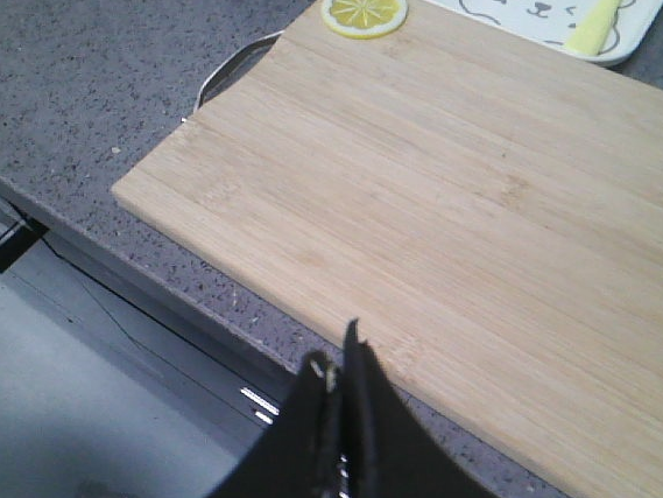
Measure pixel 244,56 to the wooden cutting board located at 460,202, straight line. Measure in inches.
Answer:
7.3 inches
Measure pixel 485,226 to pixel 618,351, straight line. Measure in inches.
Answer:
3.3 inches
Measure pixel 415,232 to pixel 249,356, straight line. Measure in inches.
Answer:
4.3 inches
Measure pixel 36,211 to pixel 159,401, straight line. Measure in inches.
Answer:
33.3 inches
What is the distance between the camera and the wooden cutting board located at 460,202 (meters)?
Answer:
0.308 meters
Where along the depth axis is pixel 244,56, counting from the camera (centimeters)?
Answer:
38.9 centimeters
